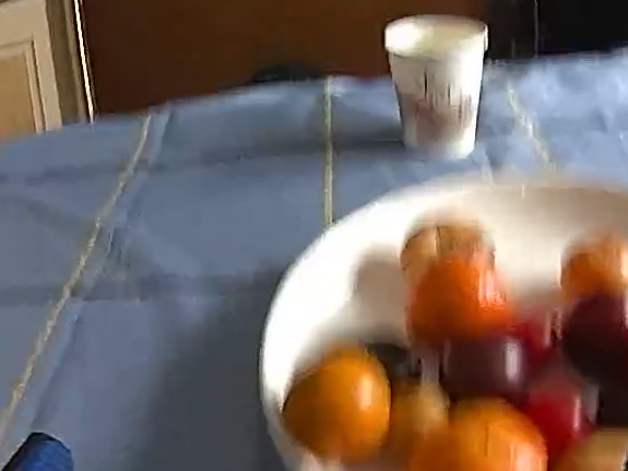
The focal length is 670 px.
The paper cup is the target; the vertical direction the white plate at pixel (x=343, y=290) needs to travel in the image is up.
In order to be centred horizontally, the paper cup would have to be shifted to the left.
